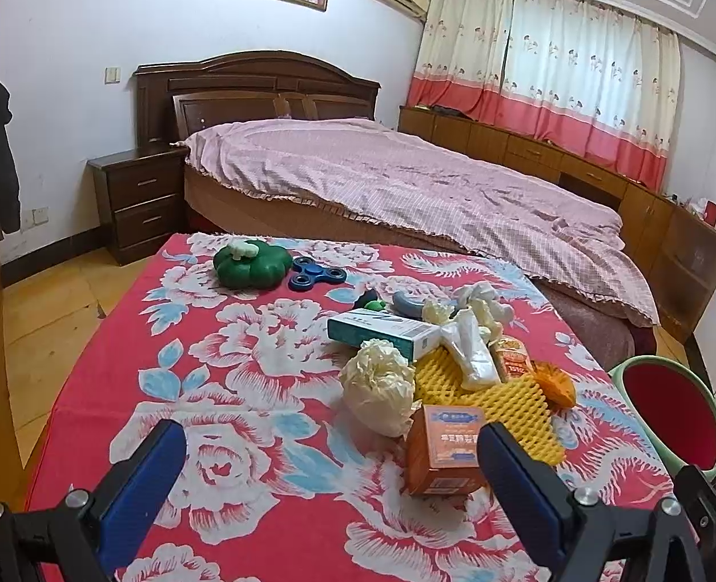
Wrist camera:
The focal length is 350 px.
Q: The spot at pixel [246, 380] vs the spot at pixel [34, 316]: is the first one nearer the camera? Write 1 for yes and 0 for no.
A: 1
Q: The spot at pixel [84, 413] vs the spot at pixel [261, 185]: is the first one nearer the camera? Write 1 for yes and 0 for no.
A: 1
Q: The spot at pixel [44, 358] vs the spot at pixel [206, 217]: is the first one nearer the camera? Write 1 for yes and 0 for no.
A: 1
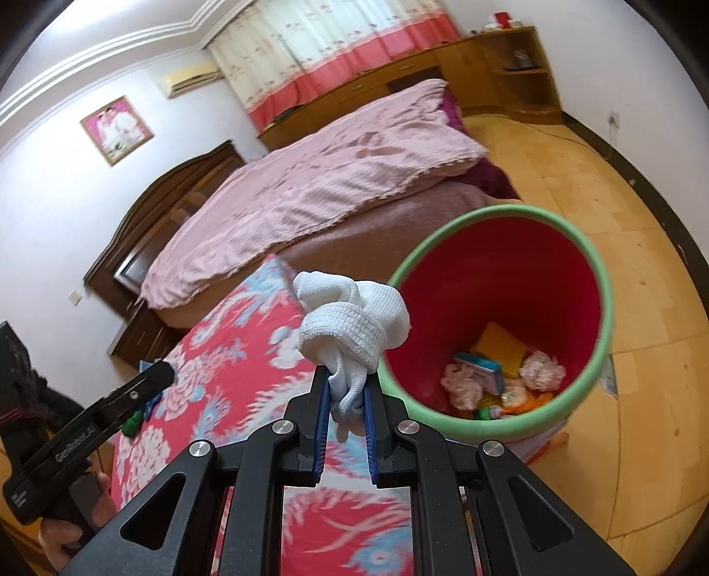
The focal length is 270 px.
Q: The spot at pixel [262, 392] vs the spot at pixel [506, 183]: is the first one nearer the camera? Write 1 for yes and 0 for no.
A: 1
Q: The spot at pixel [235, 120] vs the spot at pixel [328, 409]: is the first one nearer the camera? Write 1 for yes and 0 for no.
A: 0
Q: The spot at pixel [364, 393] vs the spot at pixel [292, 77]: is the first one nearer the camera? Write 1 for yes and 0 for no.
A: 1
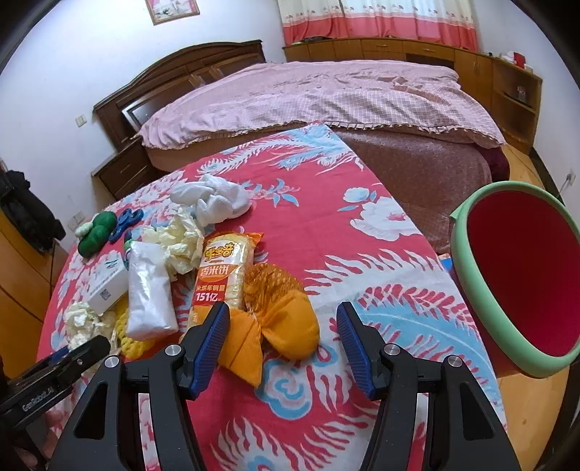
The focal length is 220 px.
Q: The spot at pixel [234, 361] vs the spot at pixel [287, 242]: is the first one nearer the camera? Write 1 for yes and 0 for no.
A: 1
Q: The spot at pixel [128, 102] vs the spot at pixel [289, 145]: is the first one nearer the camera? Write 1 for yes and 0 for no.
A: 0
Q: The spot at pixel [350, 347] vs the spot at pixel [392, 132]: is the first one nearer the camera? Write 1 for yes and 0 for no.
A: 1
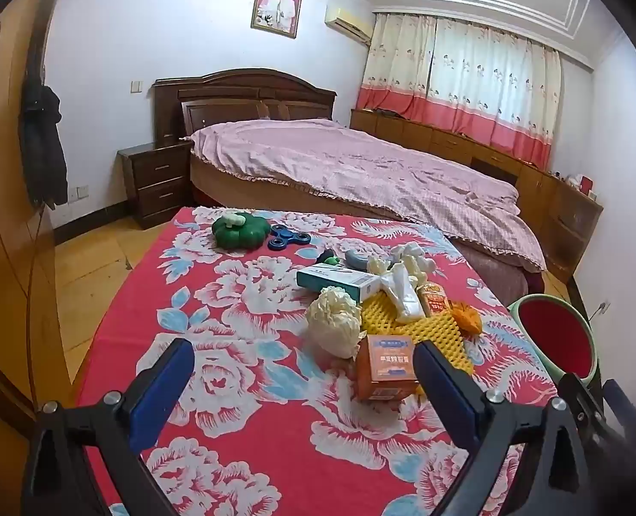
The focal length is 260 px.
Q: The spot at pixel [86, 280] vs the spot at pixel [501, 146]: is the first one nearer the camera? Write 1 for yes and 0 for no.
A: 1
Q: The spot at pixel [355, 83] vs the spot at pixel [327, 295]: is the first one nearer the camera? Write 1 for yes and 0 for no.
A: 0
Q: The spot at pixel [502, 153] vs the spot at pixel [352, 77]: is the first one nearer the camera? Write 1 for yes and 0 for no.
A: 1
